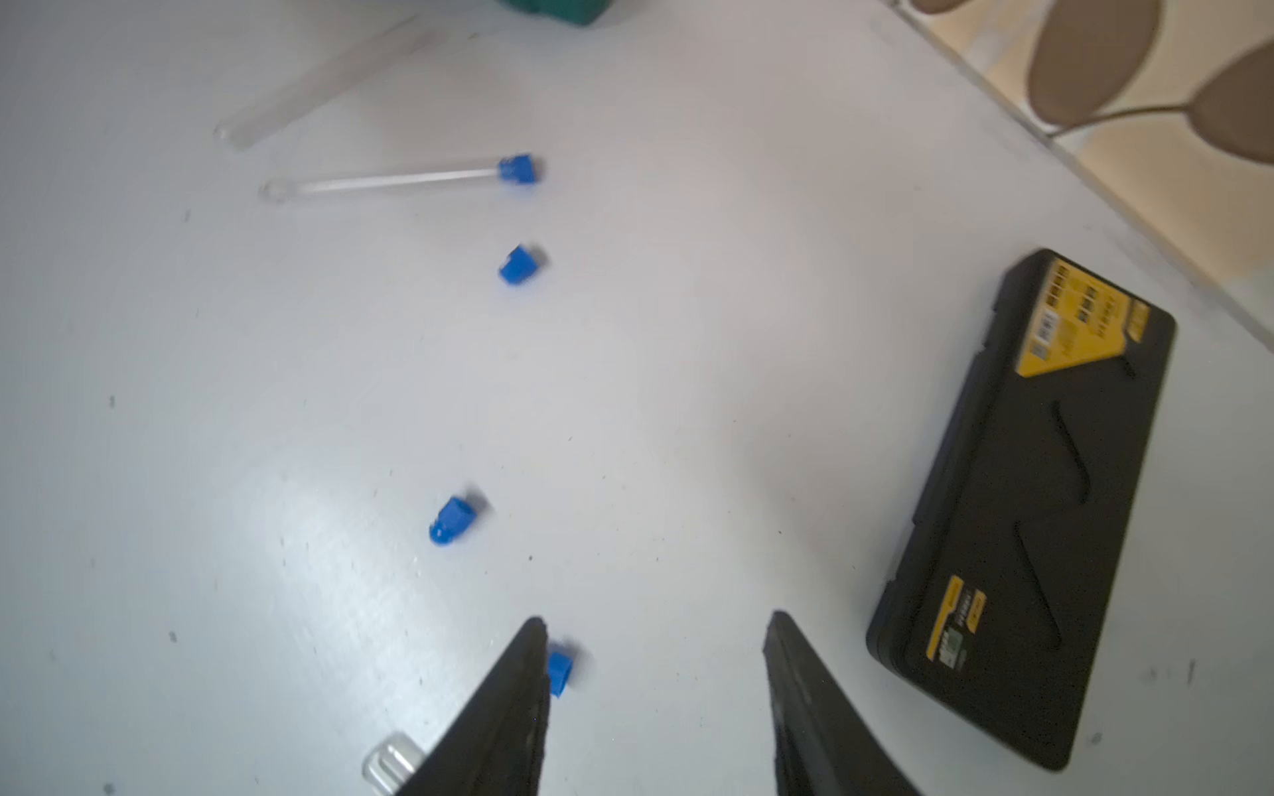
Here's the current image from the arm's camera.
Physically, the black case is about 0.26 metres in length.
The actual distance between the black case at (1022, 517) and the blue stopper at (518, 168) is close to 0.35 metres.
